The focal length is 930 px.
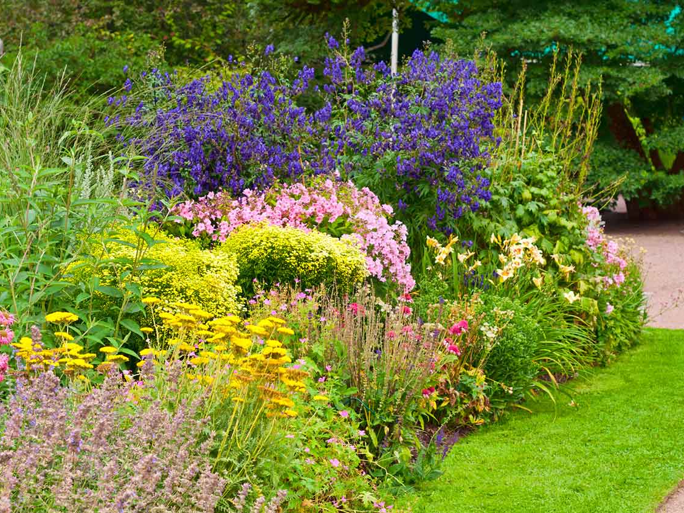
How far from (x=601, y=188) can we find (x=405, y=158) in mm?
7874

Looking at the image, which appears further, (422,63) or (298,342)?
(422,63)

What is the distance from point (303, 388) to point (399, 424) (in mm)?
913

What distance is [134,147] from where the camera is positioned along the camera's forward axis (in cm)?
582

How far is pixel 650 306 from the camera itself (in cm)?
741

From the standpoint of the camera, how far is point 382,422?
4125 millimetres

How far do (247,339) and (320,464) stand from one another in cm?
65

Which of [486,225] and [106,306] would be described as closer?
[106,306]

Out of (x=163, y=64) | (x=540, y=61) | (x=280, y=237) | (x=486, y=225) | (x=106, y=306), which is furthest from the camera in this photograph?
(x=540, y=61)

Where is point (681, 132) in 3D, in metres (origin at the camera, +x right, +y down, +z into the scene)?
(4.69, -1.71, 12.92)

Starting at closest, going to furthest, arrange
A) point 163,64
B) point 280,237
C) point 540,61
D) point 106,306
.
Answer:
point 106,306 < point 280,237 < point 163,64 < point 540,61

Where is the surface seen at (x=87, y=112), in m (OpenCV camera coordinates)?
(-1.71, -0.97, 6.20)

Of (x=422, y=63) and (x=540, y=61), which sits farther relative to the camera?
(x=540, y=61)

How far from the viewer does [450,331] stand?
15.7 ft

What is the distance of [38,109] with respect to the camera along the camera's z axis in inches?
234

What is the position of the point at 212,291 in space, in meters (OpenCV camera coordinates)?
(-0.63, 0.17, 4.54)

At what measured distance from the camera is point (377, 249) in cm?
539

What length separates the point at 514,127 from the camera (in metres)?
7.54

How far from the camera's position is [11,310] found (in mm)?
4027

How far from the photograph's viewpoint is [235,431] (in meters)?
3.07

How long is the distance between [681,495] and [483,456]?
0.90 metres

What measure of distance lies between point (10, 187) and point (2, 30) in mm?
11989

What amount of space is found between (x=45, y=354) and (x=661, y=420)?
3.37 metres
